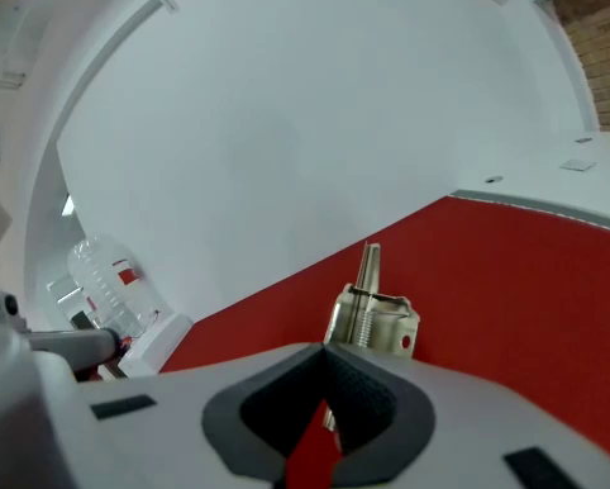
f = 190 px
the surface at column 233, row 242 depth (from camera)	26.1 in
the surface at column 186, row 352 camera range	21.6 in
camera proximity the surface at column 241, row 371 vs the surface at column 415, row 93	The surface at column 241, row 371
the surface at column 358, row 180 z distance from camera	22.7 in
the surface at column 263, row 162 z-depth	22.9 in
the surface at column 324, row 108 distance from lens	20.5 in
